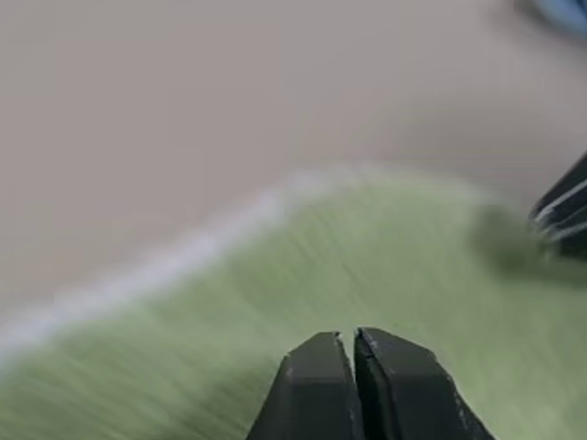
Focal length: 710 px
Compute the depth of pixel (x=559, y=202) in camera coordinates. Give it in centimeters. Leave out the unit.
14.4
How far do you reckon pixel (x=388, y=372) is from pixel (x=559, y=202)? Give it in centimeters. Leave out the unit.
8.1
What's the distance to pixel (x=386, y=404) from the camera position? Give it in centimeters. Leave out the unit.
7.2
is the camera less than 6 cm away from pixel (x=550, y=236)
no
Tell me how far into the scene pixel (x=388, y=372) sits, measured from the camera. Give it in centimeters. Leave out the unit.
7.7
